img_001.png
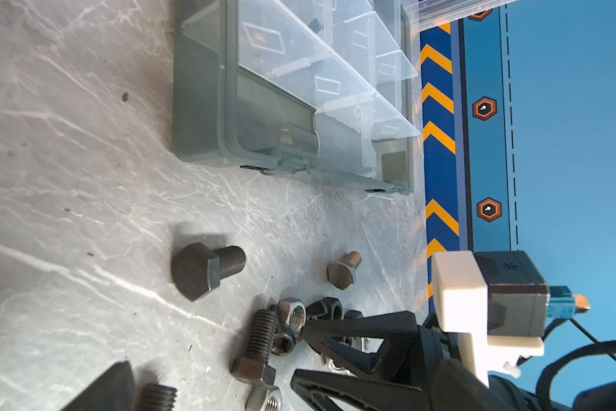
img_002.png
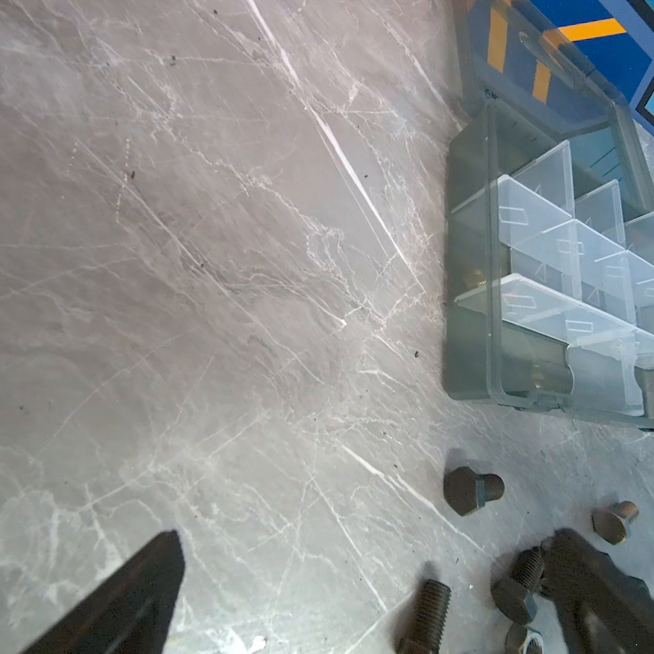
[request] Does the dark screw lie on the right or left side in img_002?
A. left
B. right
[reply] B.
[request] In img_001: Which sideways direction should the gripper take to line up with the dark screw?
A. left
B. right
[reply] A.
